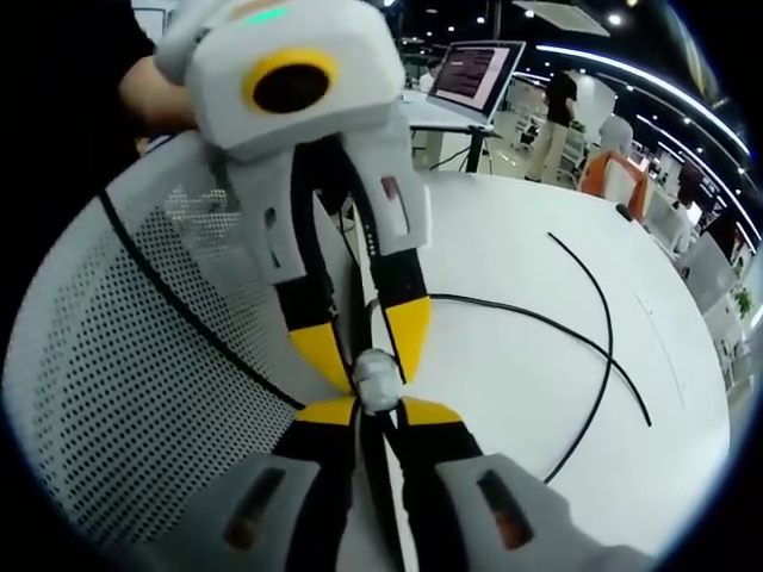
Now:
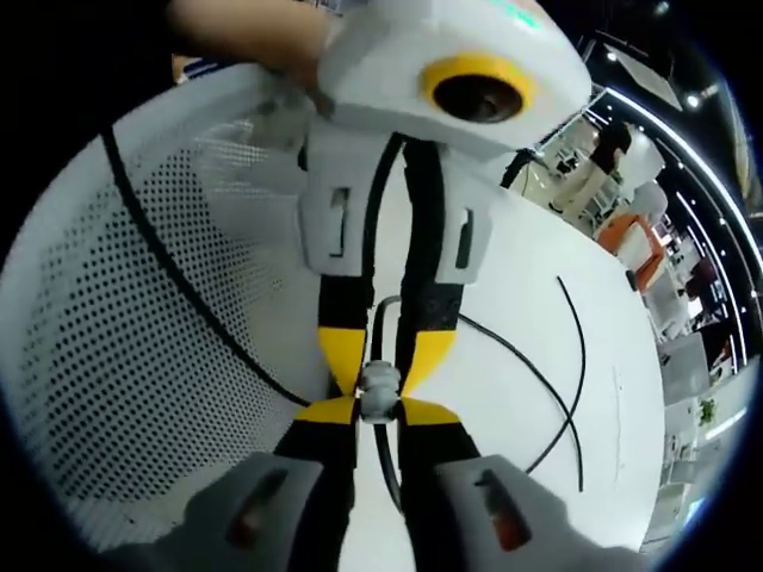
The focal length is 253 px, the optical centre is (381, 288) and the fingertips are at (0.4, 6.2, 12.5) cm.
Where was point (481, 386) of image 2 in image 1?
[505, 356]
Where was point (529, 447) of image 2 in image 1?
[579, 399]
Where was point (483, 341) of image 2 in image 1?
[493, 314]
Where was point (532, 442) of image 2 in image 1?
[580, 393]
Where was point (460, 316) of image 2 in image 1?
[458, 296]
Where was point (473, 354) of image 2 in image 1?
[487, 329]
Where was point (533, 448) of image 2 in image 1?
[584, 399]
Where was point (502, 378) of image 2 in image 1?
[525, 342]
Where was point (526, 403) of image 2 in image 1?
[559, 358]
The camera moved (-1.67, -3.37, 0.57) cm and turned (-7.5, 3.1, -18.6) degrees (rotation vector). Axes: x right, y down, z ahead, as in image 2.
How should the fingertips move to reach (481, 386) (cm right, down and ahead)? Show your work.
In image 1: (505, 356)
Lens distortion: noticeable, but triangulation still works here
With the camera's turn undone = (505, 356) rotated by (7.5, -3.1, 18.6) degrees = (464, 352)
Parallax in y = 352 - 386 = -34 px
Pixels from centre = 352 - 288 = 64 px
Depth = (focal length * move down - pixels from centre * move ahead) / parallax = (253 * (-3.37) - 64 * 0.57) / (-34) = (-852.61 - 36.48) / (-34) = -889.09 / (-34) = 26.1 cm
Right of the camera ≈ 11.6 cm
Down from the camera ≈ 11.4 cm
From the fingertips = (right, down, depth) - fingertips = (11.6, 11.4, 26.1) - (0.4, 6.2, 12.5) = (11.2, 5.2, 13.6) cm
Between the fingers? no
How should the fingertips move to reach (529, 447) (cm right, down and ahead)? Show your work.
In image 1: (579, 399)
Lens distortion: noticeable, but triangulation still works here
With the camera's turn undone = (579, 399) rotated by (7.5, -3.1, 18.6) degrees = (512, 408)
Parallax in y = 408 - 447 = -39 px
Pixels from centre = 408 - 288 = 120 px
Depth = (focal length * move down - pixels from centre * move ahead) / parallax = (253 * (-3.37) - 120 * 0.57) / (-39) = (-852.61 - 68.4) / (-39) = -921.01 / (-39) = 23.6 cm
Right of the camera ≈ 19.2 cm
Down from the camera ≈ 20.5 cm
From the fingertips = (right, down, depth) - fingertips = (19.2, 20.5, 23.6) - (0.4, 6.2, 12.5) = (18.8, 14.3, 11.1) cm
Between the fingers? no
